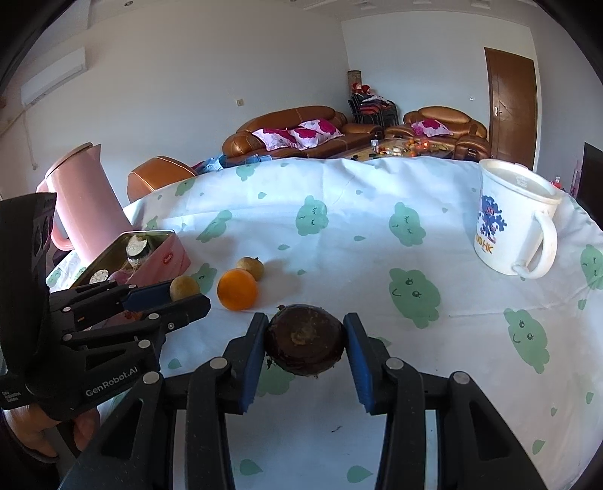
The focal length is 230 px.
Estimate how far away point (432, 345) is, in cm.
13.9
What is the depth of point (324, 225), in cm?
28.6
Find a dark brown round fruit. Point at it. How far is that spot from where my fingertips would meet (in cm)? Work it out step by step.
Where the fingertips would meet: at (306, 323), depth ≈ 12.9 cm
Dark brown round fruit: at (304, 337), depth ≈ 10.2 cm
Forward = object depth − fingertip depth = 10.2 − 12.9 = -2.7 cm
Right of the fingertips ≈ -0.1 cm
Down from the fingertips ≈ -0.1 cm
Total distance = √(forward² + right² + down²) = √((-2.7)² + (-0.1)² + (-0.1)²) = 2.7 cm
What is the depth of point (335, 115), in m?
3.074
